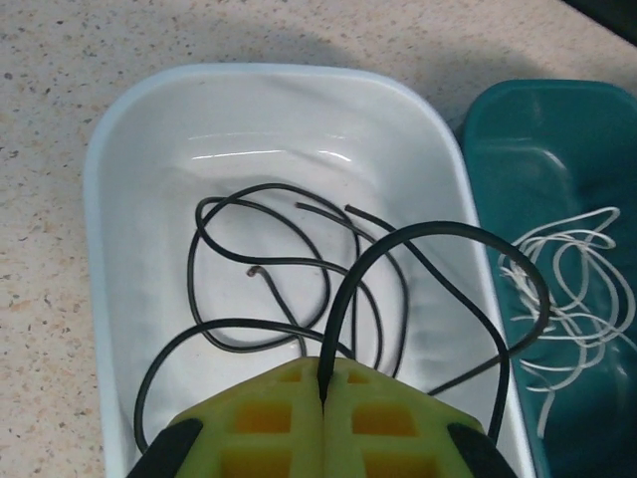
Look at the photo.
Is point (369, 150) more distant from the camera than 22 inches?
No.
how far away is point (593, 57) from the camera in this shot
Give it in inches. Leave out the unit.
13.6
If I'm looking through this camera, how far away is point (254, 134)? Give it in inches. Leave out the unit.
8.1
When you look at this picture and think about how far things are from the camera, which would you say is nearer, point (259, 149) or point (614, 429)?
point (259, 149)
I'd like to know the distance between point (106, 95) and point (259, 149). Give it in inches. Leave out the unit.
3.4
For this image, determine the depth of point (106, 95). Give it in inches. Leave out the unit.
8.1
Give me the depth of point (375, 205). Give it in inches. Leave out the unit.
9.3
Measure the straight-line distance from point (375, 205) to point (614, 429). Give it in inches. Leave out the unit.
8.9
